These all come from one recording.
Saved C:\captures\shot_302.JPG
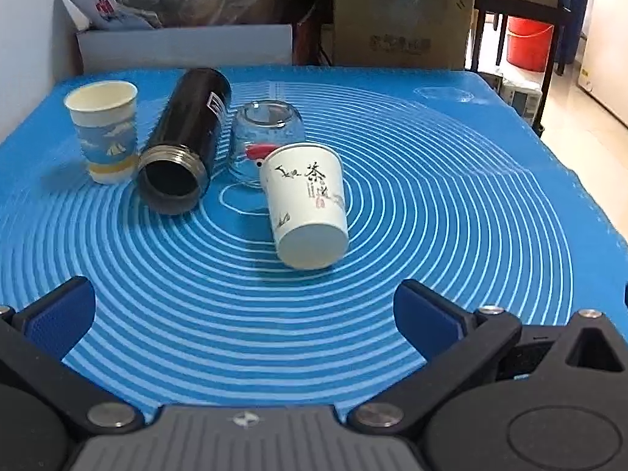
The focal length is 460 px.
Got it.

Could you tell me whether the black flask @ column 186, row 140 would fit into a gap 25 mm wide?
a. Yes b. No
b.
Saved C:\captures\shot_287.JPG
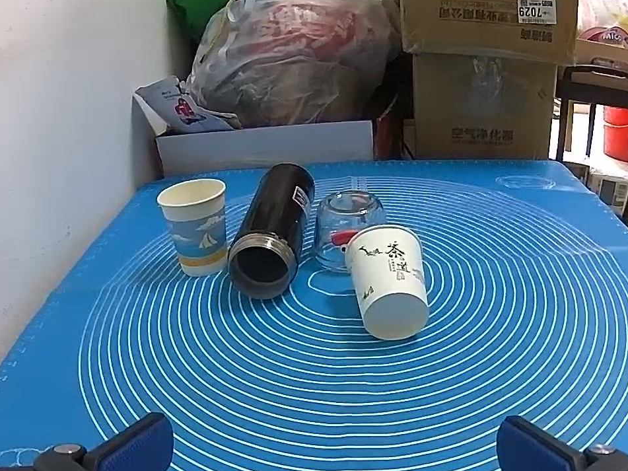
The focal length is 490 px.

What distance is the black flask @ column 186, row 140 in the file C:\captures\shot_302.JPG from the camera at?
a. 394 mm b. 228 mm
a.
